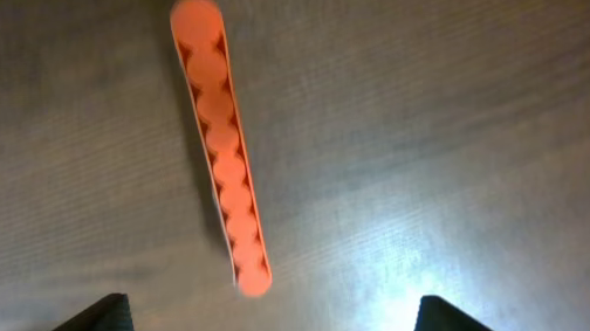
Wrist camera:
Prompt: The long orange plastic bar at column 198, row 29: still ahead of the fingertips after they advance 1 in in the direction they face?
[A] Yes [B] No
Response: [A] Yes

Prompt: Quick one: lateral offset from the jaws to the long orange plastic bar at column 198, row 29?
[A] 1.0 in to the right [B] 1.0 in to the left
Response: [B] 1.0 in to the left

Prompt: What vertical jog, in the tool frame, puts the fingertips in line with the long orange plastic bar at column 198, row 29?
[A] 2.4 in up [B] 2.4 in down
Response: [A] 2.4 in up

